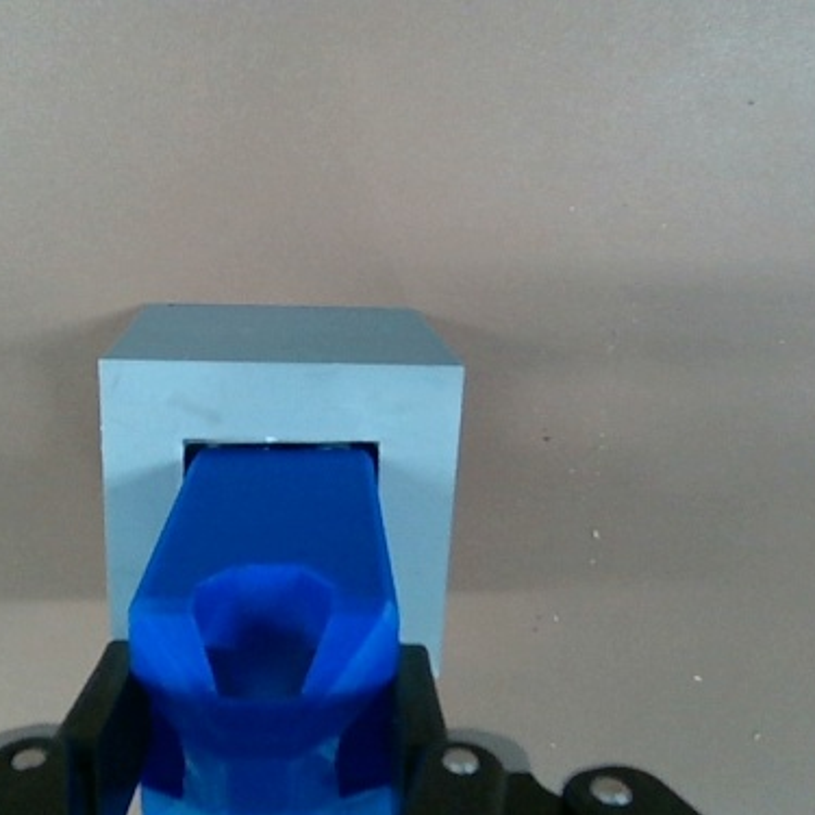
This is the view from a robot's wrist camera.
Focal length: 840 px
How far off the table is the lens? 0.279 m
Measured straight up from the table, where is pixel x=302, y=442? 0.072 m
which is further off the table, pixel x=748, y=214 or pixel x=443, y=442 pixel x=443, y=442
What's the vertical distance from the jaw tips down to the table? 0.143 m
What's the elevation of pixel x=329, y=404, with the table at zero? 0.078 m
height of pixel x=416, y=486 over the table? 0.077 m
